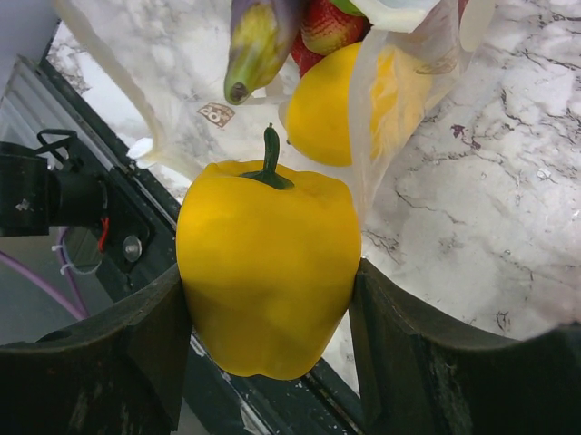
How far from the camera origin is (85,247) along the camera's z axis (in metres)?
0.453

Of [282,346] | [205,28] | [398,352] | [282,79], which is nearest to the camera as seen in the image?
[398,352]

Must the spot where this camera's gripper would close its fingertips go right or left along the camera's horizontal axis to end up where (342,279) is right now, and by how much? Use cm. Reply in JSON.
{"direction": "right", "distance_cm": 2.3}

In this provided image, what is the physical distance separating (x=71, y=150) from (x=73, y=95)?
0.080 m

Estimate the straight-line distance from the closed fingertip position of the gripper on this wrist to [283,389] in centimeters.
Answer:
21.8

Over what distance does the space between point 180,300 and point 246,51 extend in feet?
0.313

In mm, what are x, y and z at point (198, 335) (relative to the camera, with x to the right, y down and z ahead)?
(-36, 44, 134)

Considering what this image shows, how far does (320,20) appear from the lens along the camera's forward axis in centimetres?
21.0

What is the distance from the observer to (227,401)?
1.145ft

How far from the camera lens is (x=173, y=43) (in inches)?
15.14

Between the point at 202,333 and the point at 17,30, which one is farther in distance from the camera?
the point at 17,30

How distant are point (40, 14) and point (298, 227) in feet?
1.992

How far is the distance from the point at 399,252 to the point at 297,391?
0.155 metres

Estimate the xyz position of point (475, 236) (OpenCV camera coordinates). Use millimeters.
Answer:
(128, 11, 250)

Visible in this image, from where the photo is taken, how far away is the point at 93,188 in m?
0.409

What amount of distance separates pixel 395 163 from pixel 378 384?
0.202m

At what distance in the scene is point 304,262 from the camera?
114mm

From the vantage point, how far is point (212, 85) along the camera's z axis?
1.179 feet

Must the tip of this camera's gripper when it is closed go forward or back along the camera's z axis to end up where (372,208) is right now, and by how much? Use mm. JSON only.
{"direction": "forward", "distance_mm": 135}

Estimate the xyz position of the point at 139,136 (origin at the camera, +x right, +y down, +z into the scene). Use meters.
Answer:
(-0.179, -0.097, 0.411)

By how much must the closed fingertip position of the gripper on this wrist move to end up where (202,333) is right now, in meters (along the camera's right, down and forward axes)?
(-0.027, 0.022, -0.019)

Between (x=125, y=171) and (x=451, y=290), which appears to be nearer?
(x=451, y=290)

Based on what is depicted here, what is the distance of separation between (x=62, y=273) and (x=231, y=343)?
17.67 inches

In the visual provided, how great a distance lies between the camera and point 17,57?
53.0cm

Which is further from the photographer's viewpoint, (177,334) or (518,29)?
(518,29)

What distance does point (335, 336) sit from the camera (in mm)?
300

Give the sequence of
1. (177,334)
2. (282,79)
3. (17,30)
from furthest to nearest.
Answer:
(17,30) > (282,79) > (177,334)
